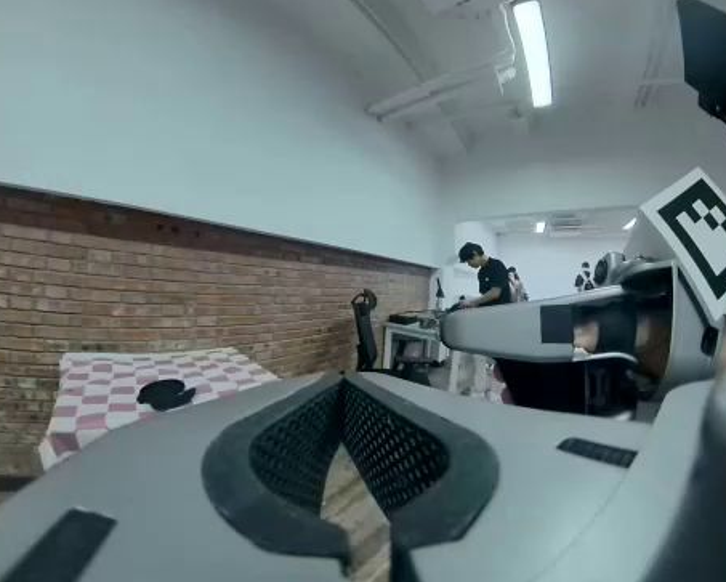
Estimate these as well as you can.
[INFO] camera depth of the case located at (165,393): 0.63 m
[INFO] camera depth of point (435,60): 1.54 m
[INFO] camera depth of point (484,167): 2.90 m
[INFO] camera depth of point (431,319): 2.34 m
